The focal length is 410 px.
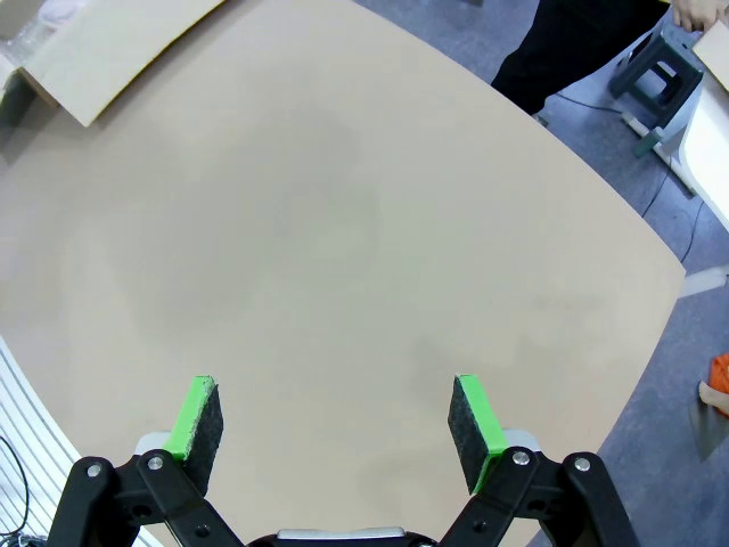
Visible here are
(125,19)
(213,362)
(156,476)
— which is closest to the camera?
(156,476)

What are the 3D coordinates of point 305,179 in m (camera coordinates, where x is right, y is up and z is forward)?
(-0.058, 0.099, 0.390)

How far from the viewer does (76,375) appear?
33.6 centimetres

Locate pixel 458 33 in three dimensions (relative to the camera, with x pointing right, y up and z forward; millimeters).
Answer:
(412, 1095, 1559)

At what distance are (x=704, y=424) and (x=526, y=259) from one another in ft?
5.220

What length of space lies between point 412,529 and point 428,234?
27.7 centimetres

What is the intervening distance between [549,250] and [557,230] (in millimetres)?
25

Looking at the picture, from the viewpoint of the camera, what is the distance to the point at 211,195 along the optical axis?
375 millimetres

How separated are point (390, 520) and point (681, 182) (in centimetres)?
190.0

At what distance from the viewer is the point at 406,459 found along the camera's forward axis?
1.115ft

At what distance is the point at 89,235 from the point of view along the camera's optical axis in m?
0.366

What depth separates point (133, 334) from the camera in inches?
13.73

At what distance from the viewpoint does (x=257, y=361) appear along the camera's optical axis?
0.351 metres

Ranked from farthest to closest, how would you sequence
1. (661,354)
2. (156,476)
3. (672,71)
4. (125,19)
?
(672,71), (661,354), (125,19), (156,476)

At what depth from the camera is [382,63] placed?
1.392ft

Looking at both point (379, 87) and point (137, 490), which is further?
point (379, 87)

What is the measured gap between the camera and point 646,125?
4.835ft

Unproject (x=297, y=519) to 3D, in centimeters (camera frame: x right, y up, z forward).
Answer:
(-6.0, -21.2, 32.3)

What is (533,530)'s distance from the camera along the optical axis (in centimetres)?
32.7

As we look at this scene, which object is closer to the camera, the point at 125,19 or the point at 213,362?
the point at 213,362

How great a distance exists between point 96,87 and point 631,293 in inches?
25.99

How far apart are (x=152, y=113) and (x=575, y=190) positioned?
1.575 feet
